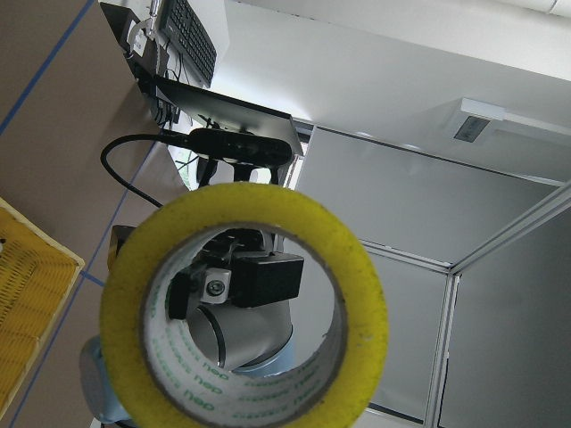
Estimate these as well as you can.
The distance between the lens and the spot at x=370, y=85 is 251.2 cm.
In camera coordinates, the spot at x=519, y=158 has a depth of 271.3 cm.
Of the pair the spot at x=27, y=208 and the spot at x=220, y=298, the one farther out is the spot at x=27, y=208.
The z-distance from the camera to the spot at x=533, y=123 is 234.7 cm.
